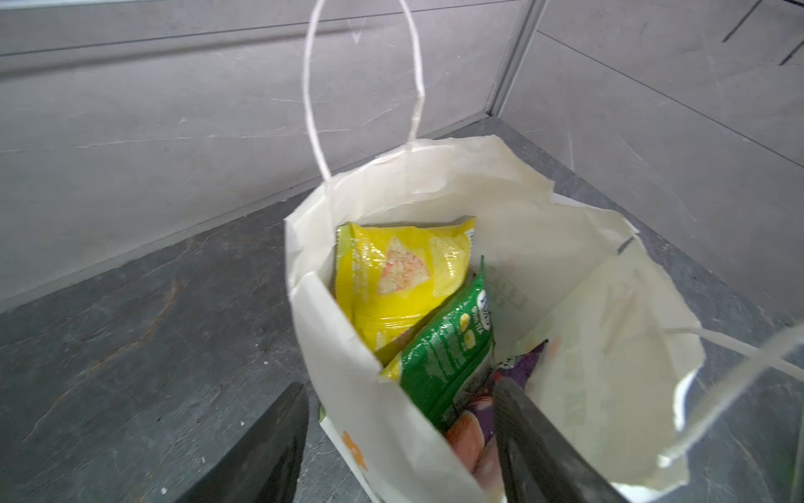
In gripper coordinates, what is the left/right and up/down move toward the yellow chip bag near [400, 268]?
It's 0.1 centimetres right and 3.0 centimetres down.
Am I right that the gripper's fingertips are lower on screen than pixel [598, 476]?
No.
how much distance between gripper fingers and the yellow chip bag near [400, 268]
12.9 centimetres, roughly.
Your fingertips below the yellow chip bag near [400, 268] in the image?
Yes.
